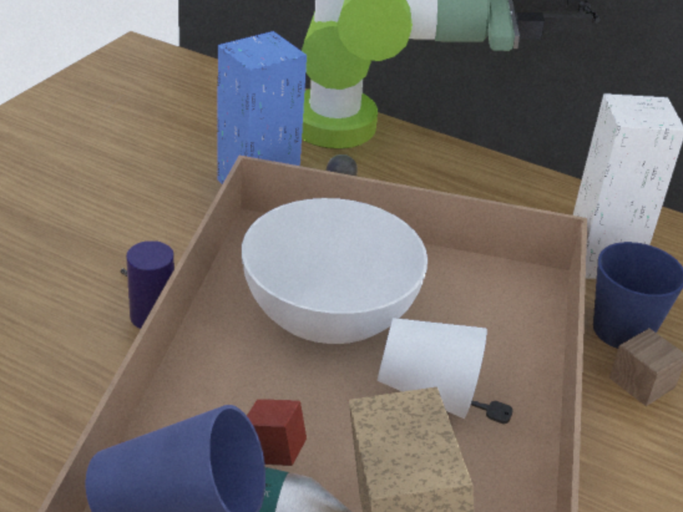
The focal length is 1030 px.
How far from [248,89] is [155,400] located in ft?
1.21

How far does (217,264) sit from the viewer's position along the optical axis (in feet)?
3.73

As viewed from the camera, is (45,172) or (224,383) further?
(45,172)

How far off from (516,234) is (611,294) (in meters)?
0.15

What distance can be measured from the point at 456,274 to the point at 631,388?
0.758 ft

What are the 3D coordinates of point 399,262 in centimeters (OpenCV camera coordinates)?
(6.2, 0.7, 109.5)

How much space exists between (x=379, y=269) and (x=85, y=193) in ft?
1.25

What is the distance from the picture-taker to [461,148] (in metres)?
1.38

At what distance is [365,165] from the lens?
1.33 meters

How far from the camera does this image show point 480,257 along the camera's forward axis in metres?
1.19

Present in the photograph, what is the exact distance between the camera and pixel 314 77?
1297 millimetres

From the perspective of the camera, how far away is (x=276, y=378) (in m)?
1.01

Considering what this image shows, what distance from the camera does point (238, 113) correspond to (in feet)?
3.84

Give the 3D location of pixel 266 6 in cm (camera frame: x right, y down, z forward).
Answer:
(-11.9, -39.5, 160.9)

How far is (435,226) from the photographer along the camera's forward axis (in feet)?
3.87
